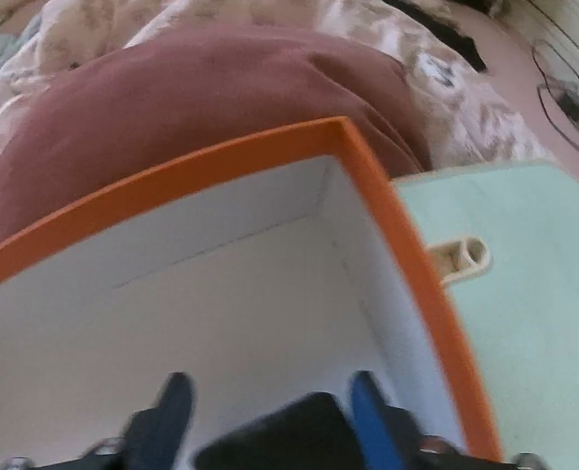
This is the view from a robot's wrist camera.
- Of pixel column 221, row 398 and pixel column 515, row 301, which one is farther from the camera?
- Pixel column 515, row 301 is the more distant one.
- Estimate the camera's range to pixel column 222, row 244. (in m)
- Its depth is about 0.150 m.
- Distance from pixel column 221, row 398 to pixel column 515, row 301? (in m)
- Looks like 0.154 m.
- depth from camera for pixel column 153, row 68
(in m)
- I'd estimate 0.165 m.
